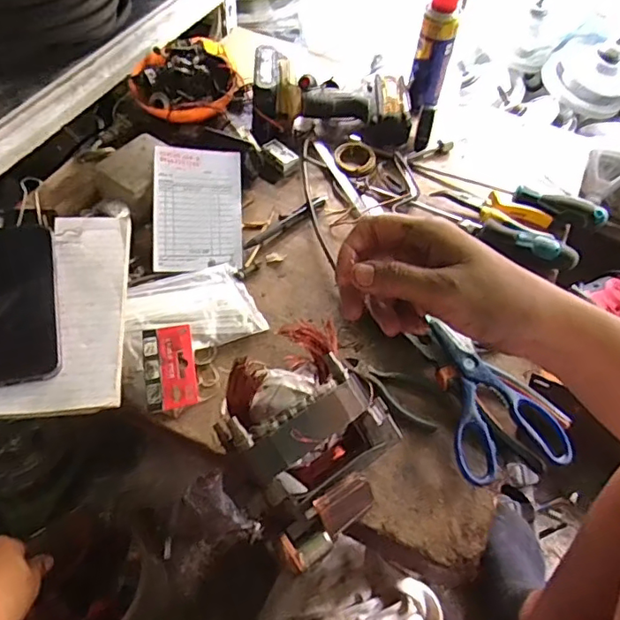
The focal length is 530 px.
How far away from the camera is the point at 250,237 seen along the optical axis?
0.642 metres

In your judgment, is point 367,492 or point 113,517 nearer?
point 367,492

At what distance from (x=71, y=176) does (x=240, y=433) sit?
0.401 meters

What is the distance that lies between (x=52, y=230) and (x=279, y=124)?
0.325 meters

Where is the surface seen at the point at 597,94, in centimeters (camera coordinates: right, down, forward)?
(47.2, -35.3, 87.7)

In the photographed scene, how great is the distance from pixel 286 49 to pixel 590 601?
34.49 inches

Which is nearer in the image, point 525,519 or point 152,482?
point 152,482

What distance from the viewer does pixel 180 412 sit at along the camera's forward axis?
0.509 m

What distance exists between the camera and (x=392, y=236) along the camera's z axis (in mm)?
313

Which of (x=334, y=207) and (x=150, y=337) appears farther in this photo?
(x=334, y=207)

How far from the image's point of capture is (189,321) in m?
0.546

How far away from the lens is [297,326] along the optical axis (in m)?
0.576

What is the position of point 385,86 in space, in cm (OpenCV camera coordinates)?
(10.5, -31.0, 74.0)

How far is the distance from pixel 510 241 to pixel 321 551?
421mm

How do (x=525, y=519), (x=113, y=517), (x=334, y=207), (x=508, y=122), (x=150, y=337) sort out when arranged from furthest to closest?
(x=508, y=122) > (x=525, y=519) > (x=334, y=207) > (x=113, y=517) > (x=150, y=337)

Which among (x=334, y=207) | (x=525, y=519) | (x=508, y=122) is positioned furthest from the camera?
(x=508, y=122)

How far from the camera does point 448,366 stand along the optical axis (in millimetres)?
526

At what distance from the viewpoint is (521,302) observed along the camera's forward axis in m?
0.283

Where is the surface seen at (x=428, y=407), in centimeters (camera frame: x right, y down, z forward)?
(12.0, 9.8, 53.8)

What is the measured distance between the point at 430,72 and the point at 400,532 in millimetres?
598

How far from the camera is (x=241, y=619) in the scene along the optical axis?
2.380ft

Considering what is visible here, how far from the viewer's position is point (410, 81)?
0.774 meters

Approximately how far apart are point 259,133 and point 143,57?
202 millimetres
